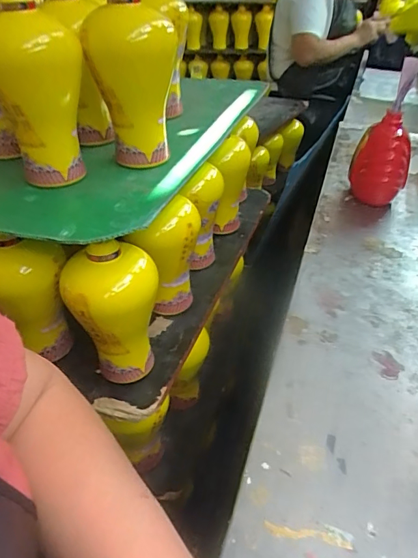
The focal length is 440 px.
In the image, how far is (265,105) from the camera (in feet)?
3.77

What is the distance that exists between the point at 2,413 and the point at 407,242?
0.61 m

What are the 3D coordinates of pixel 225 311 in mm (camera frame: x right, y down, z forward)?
(36, 71, 971)

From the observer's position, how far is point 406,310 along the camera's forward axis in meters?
0.56

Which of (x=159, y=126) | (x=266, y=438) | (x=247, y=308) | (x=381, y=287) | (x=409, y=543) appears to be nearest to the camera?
(x=409, y=543)

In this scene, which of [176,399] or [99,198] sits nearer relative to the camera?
[99,198]

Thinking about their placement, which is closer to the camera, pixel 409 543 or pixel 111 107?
pixel 409 543

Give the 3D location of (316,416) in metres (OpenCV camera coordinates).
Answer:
(0.105, 0.134, 0.433)

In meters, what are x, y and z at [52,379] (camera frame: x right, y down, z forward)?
(-0.122, 0.078, 0.347)

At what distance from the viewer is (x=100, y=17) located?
0.46 m

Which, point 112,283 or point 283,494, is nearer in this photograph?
point 283,494

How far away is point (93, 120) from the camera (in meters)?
0.59

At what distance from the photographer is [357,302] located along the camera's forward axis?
0.57 meters

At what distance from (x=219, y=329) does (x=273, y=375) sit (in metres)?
0.50

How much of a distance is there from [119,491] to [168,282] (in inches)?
14.21

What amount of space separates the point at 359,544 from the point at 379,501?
0.138 ft

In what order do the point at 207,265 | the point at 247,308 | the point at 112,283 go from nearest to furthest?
1. the point at 112,283
2. the point at 207,265
3. the point at 247,308

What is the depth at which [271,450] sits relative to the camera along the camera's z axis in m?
0.40

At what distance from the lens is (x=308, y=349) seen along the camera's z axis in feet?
1.67

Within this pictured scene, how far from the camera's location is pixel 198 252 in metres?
0.72

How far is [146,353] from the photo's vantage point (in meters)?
0.56

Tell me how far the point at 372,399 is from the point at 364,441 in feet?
0.17

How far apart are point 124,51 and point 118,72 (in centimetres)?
3.1
